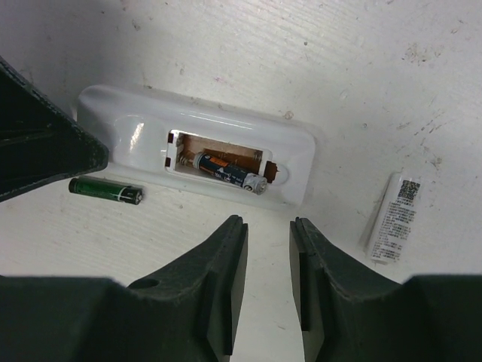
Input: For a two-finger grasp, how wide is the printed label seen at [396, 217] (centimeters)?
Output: Approximately 2.1 centimeters.
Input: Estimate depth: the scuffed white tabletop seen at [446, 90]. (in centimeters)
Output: It's 17.8 centimeters away.
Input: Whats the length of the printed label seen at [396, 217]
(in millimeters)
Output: Roughly 56 millimeters at its longest.
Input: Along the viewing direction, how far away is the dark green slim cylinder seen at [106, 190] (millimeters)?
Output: I'd estimate 200 millimeters.
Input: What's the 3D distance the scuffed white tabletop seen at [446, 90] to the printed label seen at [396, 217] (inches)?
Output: 3.0 inches or so.
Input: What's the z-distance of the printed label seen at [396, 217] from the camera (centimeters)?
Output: About 19.8 centimeters from the camera.
